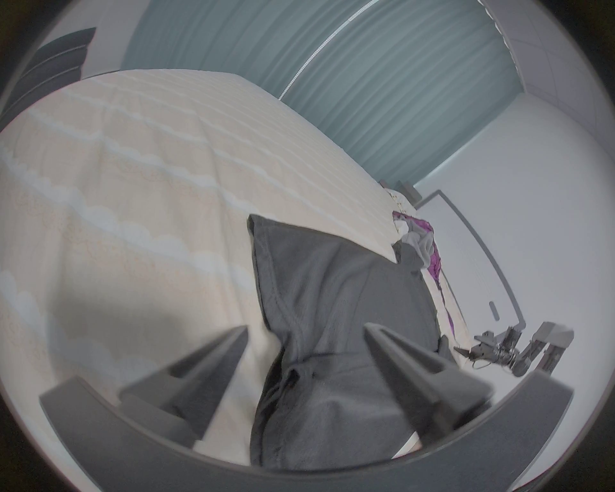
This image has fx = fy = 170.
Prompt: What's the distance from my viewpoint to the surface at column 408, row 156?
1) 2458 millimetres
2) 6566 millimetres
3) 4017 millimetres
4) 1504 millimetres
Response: 4) 1504 millimetres

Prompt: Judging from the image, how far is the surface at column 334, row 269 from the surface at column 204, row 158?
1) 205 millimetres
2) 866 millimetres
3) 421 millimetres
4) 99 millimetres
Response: 1) 205 millimetres

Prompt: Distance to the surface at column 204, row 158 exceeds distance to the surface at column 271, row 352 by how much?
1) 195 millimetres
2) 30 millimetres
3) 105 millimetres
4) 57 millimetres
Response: 4) 57 millimetres

